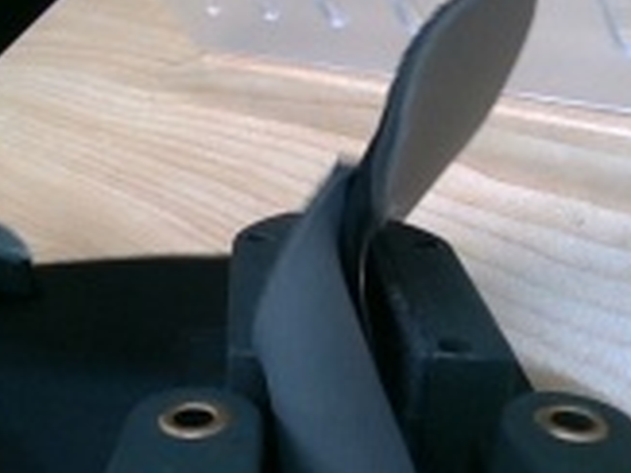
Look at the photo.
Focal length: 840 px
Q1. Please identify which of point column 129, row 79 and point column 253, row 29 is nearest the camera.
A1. point column 253, row 29

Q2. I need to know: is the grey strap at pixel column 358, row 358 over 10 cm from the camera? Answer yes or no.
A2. no

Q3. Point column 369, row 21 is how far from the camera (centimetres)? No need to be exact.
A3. 30

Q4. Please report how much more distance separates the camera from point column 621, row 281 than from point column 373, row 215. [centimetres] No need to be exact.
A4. 12

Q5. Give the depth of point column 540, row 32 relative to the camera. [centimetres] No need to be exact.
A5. 25

